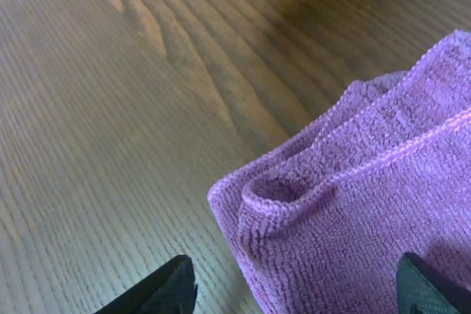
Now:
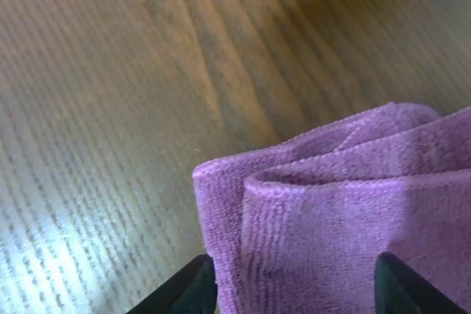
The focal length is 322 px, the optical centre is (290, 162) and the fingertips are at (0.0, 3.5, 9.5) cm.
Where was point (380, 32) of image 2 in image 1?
[360, 14]
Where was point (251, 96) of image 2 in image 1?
[255, 101]
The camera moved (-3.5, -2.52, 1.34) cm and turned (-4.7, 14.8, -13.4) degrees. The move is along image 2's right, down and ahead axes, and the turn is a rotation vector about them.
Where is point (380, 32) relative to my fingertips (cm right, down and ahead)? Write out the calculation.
Same point in image 1: (360, 14)
Lens distortion: small
With the camera's turn undone = (360, 14) rotated by (4.7, -14.8, 13.4) degrees = (313, -2)
Disparity in x = 313 - 380 = -67 px
Pixels from centre = 313 - 290 = 23 px
Depth = (focal length × move right - pixels from centre × move ahead) / disparity = (322 × (-3.5) - 23 × 1.34) / (-67) = (-1127 - 30.82) / (-67) = -1157.82 / (-67) = 17.3 cm
Right of the camera = (x - centre x) × depth / focal length = (380 - 290) × 17.3 / 322 = 4.8 cm
Down from the camera = (y - centre y) × depth / focal length = (32 - 162) × 17.3 / 322 = -7.0 cm
From the fingertips = (right, down, depth) - fingertips = (4.8, -7.0, 17.3) - (0.0, 3.5, 9.5) = (4.8, -10.5, 7.8) cm
Between the fingers? no
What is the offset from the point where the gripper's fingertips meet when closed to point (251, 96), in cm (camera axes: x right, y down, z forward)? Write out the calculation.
Same point in image 1: (255, 101)
Lens distortion: small
With the camera's turn undone = (255, 101) rotated by (4.7, -14.8, 13.4) degrees = (186, 52)
Disparity in x = 186 - 251 = -65 px
Pixels from centre = 186 - 290 = -104 px
Depth = (focal length × move right - pixels from centre × move ahead) / disparity = (322 × (-3.5) - (-104) × 1.34) / (-65) = (-1127 - (-139.36)) / (-65) = -987.64 / (-65) = 15.2 cm
Right of the camera = (x - centre x) × depth / focal length = (251 - 290) × 15.2 / 322 = -1.8 cm
Down from the camera = (y - centre y) × depth / focal length = (96 - 162) × 15.2 / 322 = -3.1 cm
From the fingertips = (right, down, depth) - fingertips = (-1.8, -3.1, 15.2) - (0.0, 3.5, 9.5) = (-1.8, -6.6, 5.7) cm
Between the fingers? no
